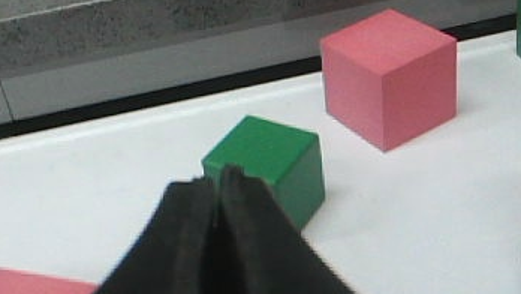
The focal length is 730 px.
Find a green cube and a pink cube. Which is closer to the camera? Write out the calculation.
Green cube: at (277, 153), depth ≈ 40.0 cm
Pink cube: at (387, 63), depth ≈ 44.2 cm
Comparison: 40.0 < 44.2
Answer: green cube
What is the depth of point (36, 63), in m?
0.53
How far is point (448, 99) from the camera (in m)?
0.47
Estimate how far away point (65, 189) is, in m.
0.48
